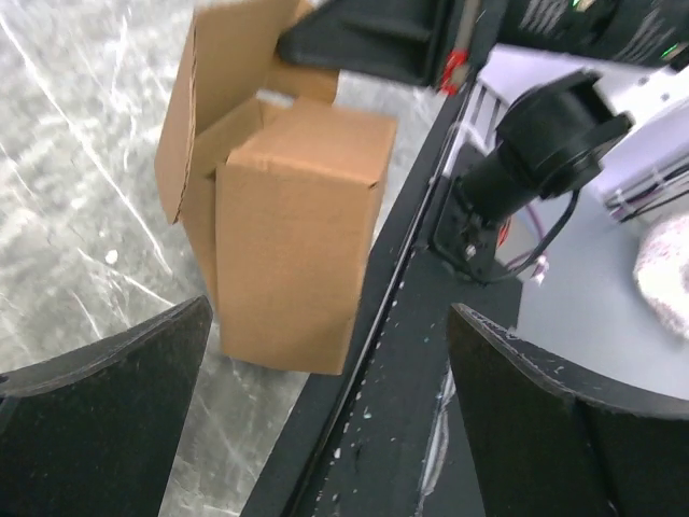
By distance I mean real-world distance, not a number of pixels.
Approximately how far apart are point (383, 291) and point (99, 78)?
254 millimetres

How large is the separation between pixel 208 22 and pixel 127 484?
13.0 centimetres

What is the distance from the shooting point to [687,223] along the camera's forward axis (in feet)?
1.847

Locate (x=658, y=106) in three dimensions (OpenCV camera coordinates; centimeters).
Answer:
(25.2, -12.4, 33.3)

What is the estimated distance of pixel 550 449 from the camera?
0.074m

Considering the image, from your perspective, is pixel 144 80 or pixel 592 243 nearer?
pixel 144 80

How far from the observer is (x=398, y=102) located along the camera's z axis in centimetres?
48.4

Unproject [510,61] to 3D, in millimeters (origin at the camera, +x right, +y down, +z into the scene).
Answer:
(247, -293, 615)

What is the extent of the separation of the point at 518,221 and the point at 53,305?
1.487 ft

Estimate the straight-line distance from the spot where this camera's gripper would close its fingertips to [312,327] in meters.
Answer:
0.048

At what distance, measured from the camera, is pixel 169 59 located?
330 millimetres

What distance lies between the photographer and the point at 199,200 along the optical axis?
0.166 metres

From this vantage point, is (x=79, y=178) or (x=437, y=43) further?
(x=79, y=178)

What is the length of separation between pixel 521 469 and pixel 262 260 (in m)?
0.122

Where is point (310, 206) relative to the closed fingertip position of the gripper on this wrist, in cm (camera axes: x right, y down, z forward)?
(-0.6, -3.9, 1.1)

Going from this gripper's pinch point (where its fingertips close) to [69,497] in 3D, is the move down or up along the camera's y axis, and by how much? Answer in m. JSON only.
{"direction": "down", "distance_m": 0.026}

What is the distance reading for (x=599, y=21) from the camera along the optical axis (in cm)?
19.9

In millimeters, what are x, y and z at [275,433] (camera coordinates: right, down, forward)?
(-38, 96, 234)

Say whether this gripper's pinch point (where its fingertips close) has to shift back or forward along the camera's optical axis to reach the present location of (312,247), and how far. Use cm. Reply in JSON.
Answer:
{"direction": "forward", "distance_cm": 2.1}

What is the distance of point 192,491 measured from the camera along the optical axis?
200 mm

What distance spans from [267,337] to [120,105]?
20.4cm

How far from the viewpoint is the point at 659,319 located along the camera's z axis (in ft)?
1.799

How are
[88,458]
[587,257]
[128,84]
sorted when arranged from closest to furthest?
[88,458] → [128,84] → [587,257]

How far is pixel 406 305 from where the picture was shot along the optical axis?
33.1 centimetres

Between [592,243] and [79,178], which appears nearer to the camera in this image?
[79,178]

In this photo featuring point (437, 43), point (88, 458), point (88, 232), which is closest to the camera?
point (88, 458)

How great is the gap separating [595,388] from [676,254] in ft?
1.950
